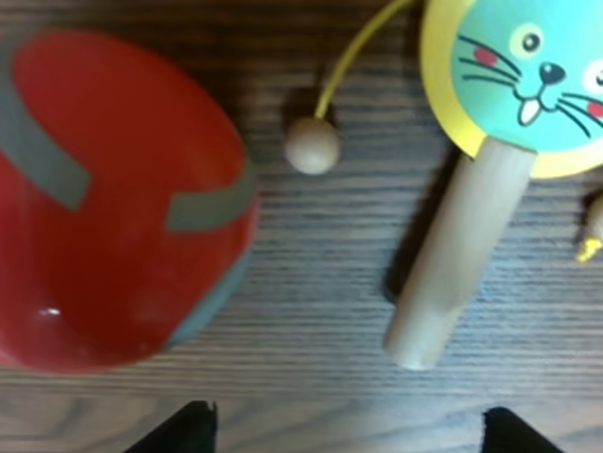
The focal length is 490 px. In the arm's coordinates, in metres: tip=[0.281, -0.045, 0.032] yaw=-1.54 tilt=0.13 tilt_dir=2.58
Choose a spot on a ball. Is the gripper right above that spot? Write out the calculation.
Ball: pixel (66, 201)
Spot straight below the gripper: (362, 292)
Gap right in the picture ≈ -0.035 m
Gap up in the picture ≈ 0.052 m
Picture right, in the arm's axes = (cos(yaw), sin(yaw)) = (cos(-1.54), sin(-1.54)) = (0.031, -1.000)
Picture up, in the arm's axes = (-sin(yaw), cos(yaw)) = (1.000, 0.031)
Move = gap right * picture right + gap up * picture up = -0.035 * (0.031, -1.000) + 0.052 * (1.000, 0.031) = (0.051, 0.037) m
New position = tip + move = (0.281, -0.045) + (0.051, 0.037) = (0.332, -0.008) m
Distance to move = sqrt(0.051^2 + 0.037^2) = 0.063 m
Lined up (within 0.02 m)? 0.063 >= 0.02, so no
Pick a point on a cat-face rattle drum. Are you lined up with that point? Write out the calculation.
Cat-face rattle drum: pixel (563, 59)
Spot straight below the gripper: (362, 292)
Gap right in the picture ≈ 0.036 m
Gap up in the picture ≈ 0.063 m
Picture right, in the arm's axes = (cos(yaw), sin(yaw)) = (cos(-1.54), sin(-1.54)) = (0.031, -1.000)
Picture up, in the arm's axes = (-sin(yaw), cos(yaw)) = (1.000, 0.031)
Move = gap right * picture right + gap up * picture up = 0.036 * (0.031, -1.000) + 0.063 * (1.000, 0.031) = (0.064, -0.034) m
New position = tip + move = (0.281, -0.045) + (0.064, -0.034) = (0.345, -0.079) m
Distance to move = sqrt(0.064^2 + (-0.034)^2) = 0.072 m
Lined up (within 0.02 m)? 0.072 >= 0.02, so no
